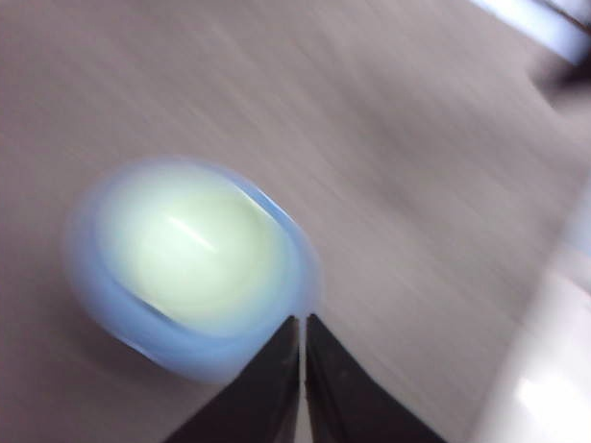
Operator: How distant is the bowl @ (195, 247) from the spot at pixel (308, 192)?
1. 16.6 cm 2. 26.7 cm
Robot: 1.
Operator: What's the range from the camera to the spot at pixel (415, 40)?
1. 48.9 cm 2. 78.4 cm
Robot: 2.
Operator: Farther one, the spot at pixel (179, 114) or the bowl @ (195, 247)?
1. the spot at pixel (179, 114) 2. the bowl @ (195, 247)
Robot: 1.
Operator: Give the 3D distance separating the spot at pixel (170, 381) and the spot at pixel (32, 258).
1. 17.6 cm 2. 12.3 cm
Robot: 1.
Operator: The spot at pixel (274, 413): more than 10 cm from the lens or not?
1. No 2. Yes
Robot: 1.
